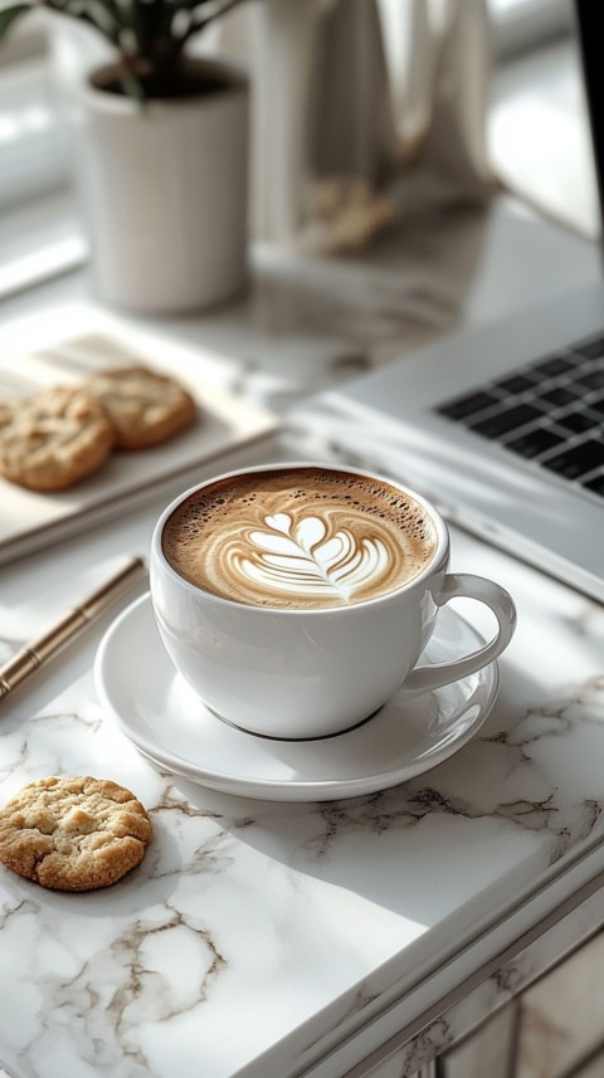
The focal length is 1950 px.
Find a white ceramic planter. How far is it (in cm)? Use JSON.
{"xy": [165, 195], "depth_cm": 106.2}
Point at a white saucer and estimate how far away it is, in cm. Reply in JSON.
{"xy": [276, 760], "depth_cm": 71.0}
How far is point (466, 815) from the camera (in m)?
0.71
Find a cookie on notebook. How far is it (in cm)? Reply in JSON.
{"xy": [142, 405], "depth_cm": 93.7}
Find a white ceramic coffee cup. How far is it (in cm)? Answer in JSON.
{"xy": [316, 642], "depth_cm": 68.2}
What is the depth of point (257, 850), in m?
0.69
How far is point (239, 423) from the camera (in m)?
0.95
